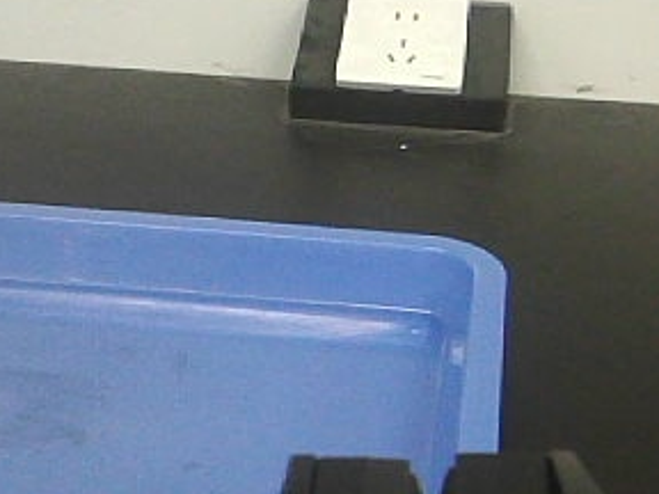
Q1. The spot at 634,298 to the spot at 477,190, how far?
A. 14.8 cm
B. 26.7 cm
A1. A. 14.8 cm

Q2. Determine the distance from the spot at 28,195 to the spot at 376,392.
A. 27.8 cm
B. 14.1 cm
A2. A. 27.8 cm

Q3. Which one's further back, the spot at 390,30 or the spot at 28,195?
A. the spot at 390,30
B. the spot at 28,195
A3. A. the spot at 390,30

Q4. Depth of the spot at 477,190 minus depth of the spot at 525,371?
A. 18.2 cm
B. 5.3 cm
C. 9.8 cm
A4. A. 18.2 cm

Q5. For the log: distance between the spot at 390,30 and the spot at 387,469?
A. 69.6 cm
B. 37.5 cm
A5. A. 69.6 cm

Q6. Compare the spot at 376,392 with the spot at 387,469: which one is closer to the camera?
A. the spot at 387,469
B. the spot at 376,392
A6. A. the spot at 387,469

